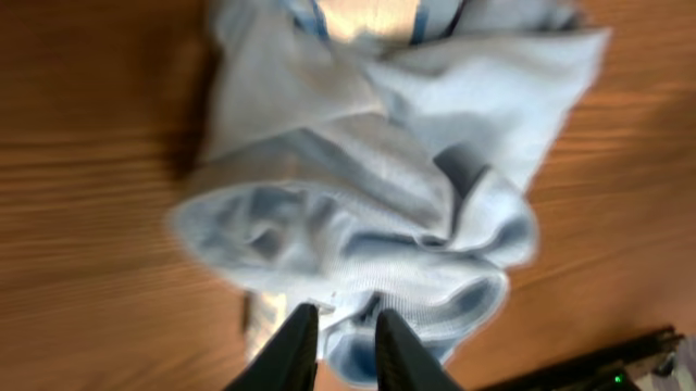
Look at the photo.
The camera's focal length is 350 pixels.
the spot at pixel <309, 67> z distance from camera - 11.8 cm
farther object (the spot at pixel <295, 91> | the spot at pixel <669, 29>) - the spot at pixel <669, 29>
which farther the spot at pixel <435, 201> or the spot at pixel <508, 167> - the spot at pixel <508, 167>
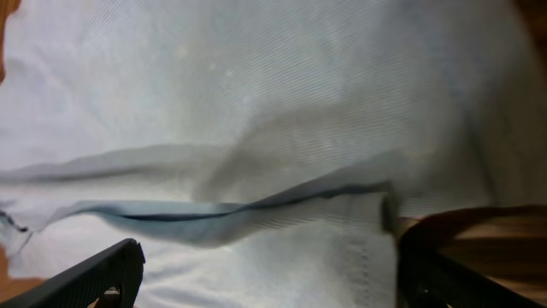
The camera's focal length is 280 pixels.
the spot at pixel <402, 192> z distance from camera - 8.7 cm
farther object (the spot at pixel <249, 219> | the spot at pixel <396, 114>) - the spot at pixel <249, 219>
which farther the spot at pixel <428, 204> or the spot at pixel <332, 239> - the spot at pixel <332, 239>
